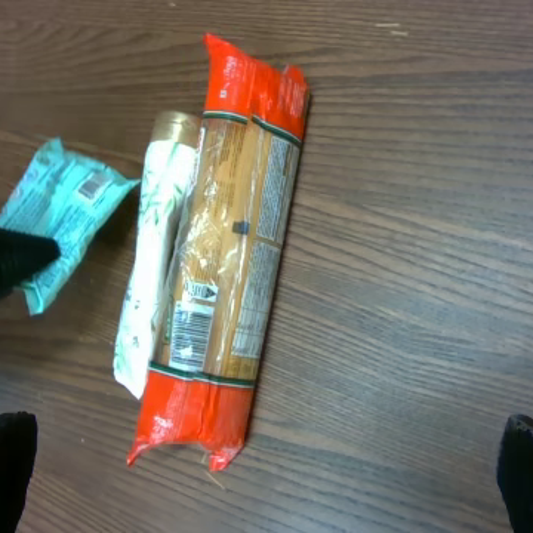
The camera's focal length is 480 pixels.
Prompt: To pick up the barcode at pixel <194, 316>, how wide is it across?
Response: It's about 0.025 meters across.

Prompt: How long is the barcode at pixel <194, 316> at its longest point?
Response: I make the barcode at pixel <194, 316> about 0.043 meters.

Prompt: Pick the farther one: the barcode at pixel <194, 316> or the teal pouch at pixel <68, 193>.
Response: Probably the teal pouch.

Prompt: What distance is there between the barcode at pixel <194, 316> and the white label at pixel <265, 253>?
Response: 0.068 meters or so.

